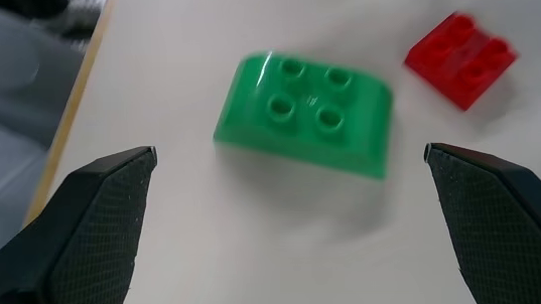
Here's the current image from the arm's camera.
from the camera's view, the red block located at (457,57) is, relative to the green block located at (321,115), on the right.
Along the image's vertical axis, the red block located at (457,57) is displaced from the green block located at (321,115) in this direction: up.
